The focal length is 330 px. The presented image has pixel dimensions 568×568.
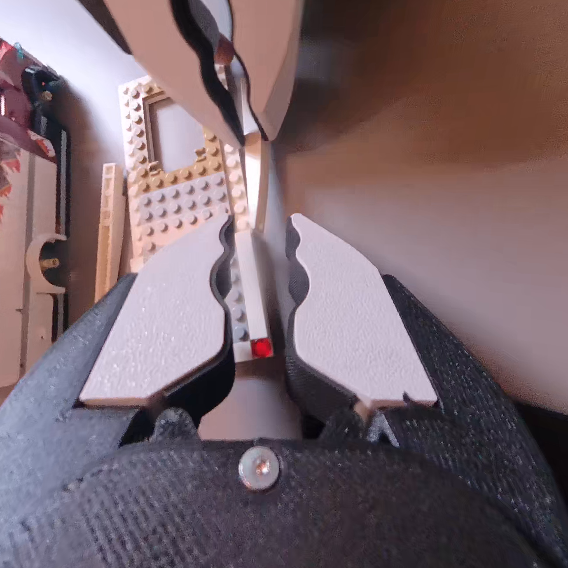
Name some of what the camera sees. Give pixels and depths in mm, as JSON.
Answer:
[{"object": "studded plate", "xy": [183, 200], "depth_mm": 158}]

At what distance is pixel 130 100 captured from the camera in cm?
16.9

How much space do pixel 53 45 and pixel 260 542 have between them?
282mm

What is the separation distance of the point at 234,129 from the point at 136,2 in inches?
2.14

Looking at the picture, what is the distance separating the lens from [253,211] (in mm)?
148

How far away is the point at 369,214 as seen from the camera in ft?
0.478

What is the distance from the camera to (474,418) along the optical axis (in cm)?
6.7

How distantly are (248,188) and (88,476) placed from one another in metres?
0.123

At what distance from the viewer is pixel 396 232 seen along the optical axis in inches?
5.63

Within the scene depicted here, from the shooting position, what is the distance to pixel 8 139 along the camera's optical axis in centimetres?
14.4

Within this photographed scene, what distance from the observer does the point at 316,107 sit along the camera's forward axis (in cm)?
15.3

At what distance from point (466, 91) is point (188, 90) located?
11.9 cm

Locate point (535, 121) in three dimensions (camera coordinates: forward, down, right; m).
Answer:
(0.134, -0.068, 0.102)

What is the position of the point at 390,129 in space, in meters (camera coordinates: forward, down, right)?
(0.145, -0.072, 0.048)

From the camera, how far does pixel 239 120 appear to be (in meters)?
0.141
